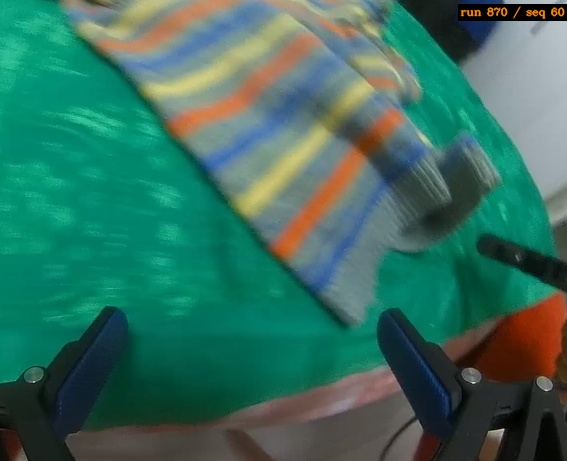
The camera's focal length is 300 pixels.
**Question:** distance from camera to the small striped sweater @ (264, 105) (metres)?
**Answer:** 0.179m

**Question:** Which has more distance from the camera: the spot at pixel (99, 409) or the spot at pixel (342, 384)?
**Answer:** The spot at pixel (342, 384)

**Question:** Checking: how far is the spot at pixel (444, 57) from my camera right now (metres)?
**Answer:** 0.465m

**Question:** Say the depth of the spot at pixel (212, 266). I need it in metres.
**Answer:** 0.138m

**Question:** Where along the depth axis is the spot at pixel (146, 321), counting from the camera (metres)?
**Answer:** 0.118m

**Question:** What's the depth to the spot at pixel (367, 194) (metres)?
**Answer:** 0.185m

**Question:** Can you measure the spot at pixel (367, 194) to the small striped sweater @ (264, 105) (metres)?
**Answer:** 0.085m

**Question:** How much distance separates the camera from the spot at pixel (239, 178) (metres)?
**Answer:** 0.157m

